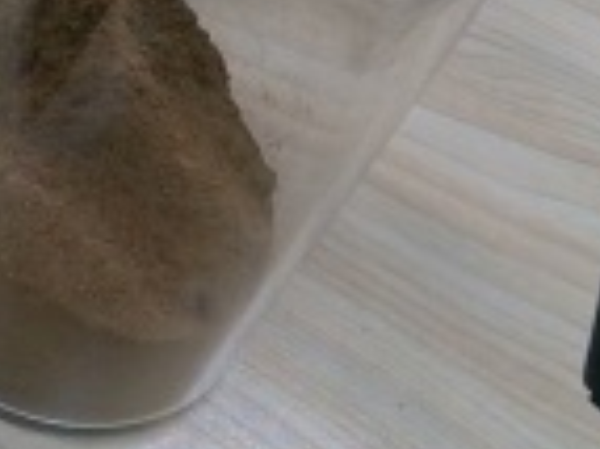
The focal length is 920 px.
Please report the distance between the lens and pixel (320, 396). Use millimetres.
87 mm
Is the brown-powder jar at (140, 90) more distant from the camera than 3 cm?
Yep
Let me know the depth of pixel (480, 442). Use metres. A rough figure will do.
0.09 m
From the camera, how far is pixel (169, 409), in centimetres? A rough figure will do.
8 cm
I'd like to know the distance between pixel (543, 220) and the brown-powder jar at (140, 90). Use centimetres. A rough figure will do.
8 cm
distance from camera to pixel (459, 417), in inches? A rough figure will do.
4 in
